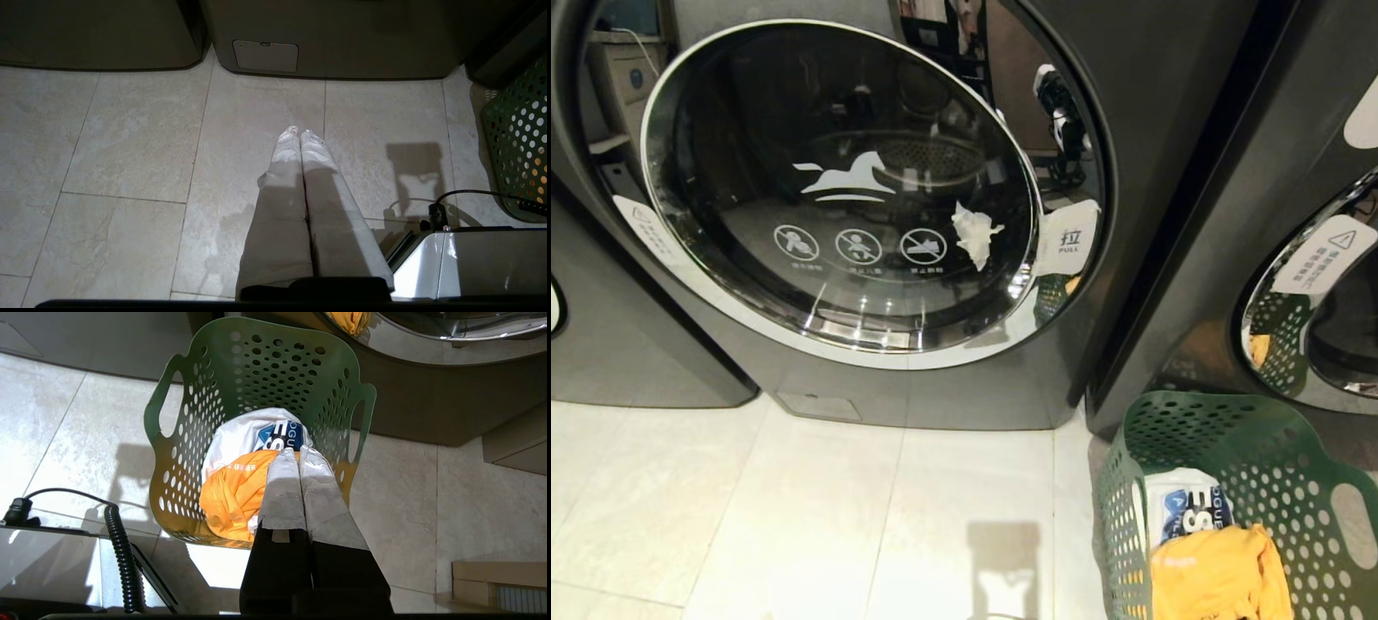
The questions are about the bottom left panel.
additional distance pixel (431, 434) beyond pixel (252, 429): 95 millimeters
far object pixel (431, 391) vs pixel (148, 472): Pixel (148, 472)
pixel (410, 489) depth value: 739 millimeters
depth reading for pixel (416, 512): 724 millimeters
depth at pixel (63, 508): 642 millimeters
